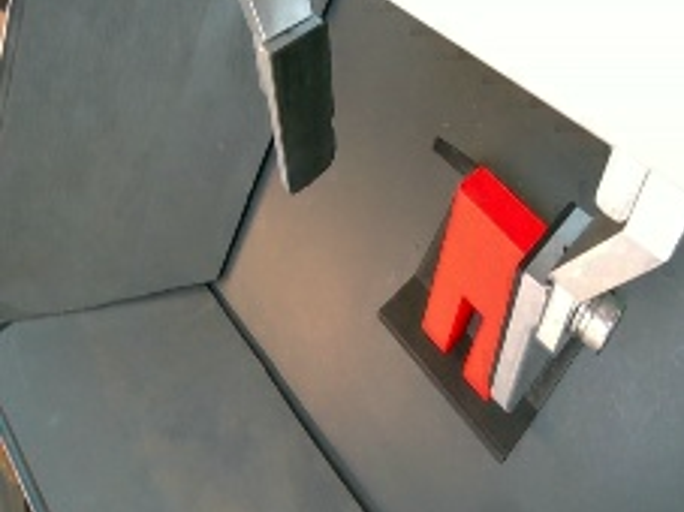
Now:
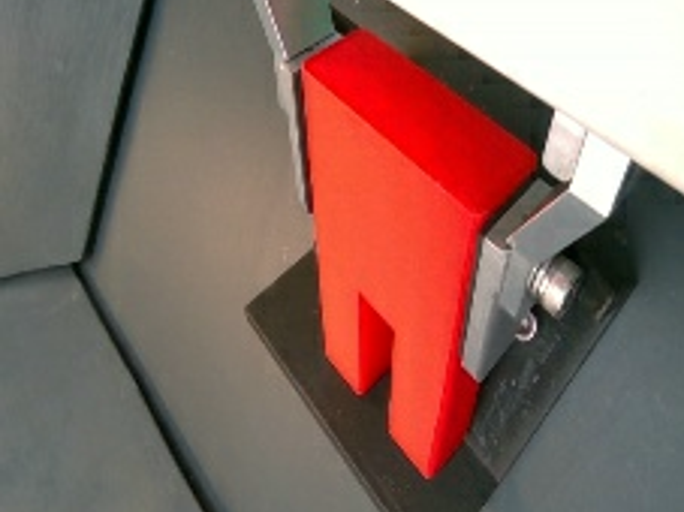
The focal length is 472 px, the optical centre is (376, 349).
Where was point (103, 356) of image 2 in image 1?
[238, 349]
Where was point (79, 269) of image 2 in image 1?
[211, 286]
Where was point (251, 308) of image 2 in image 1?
[382, 310]
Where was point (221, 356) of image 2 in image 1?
[337, 345]
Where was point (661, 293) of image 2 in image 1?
[627, 298]
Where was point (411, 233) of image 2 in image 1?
[510, 268]
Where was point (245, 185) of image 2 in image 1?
[361, 230]
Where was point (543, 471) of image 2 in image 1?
[564, 402]
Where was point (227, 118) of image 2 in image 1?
[348, 186]
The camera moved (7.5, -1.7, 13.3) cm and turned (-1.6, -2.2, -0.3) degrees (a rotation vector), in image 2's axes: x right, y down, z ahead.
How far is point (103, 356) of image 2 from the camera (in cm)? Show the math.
Same point in image 1: (238, 349)
Lens distortion: small
Corrected for the turn = (238, 349) rotated by (1.6, 2.2, 0.3) degrees = (257, 335)
Shift in x = 257 - 103 = 154 px
Pixels from centre = 257 - 376 = -119 px
Depth = (focal length · move right - pixels from centre · move ahead) / shift = (472 · 7.5 - (-119) · 13.3) / 154 = (3540 - (-1582.7)) / 154 = 5122.7 / 154 = 33.3 cm
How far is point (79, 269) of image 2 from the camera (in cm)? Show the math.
Same point in image 1: (211, 286)
Lens distortion: small, but non-square pixels can throw off triangulation
Depth by eye ≈ 36.1 cm
